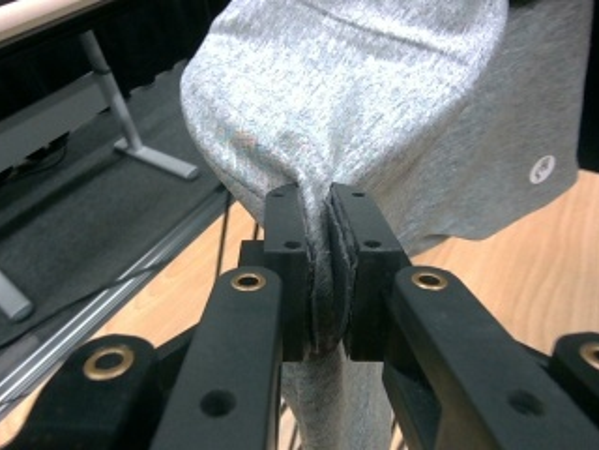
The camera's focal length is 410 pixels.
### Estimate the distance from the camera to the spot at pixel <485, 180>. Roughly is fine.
8 inches, roughly.

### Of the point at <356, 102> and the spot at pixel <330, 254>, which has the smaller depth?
Closer: the spot at pixel <330, 254>

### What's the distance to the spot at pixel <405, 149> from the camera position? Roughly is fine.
Maybe 5 inches.

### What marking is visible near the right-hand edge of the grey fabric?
A small, pale round mark

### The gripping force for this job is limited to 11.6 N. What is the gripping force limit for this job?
The gripping force limit for this job is 11.6 N.

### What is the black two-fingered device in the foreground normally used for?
Gripping and holding objects

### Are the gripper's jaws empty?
No, they are not.

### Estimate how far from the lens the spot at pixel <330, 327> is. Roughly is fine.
It's roughly 4 inches from the lens.

